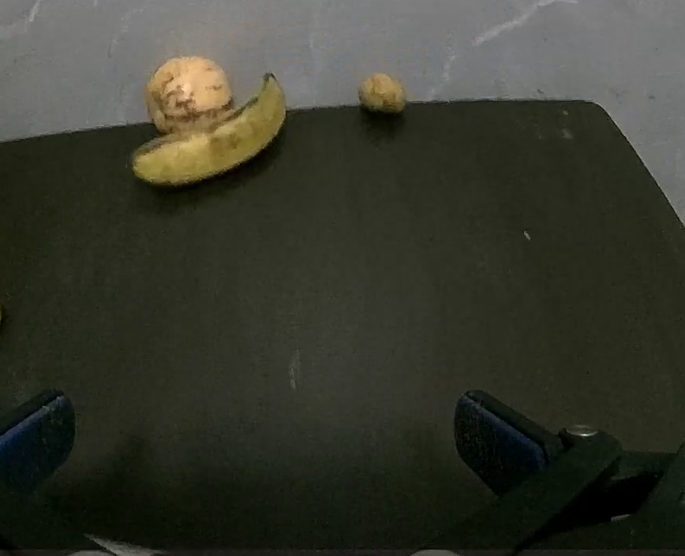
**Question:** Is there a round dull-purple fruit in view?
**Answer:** no

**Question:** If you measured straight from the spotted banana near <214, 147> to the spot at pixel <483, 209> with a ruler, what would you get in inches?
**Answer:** 6.3 in

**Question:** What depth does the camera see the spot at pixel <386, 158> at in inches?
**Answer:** 14.4 in

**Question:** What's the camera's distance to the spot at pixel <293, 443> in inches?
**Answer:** 9.4 in

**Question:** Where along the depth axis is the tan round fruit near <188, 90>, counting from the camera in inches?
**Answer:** 13.1 in

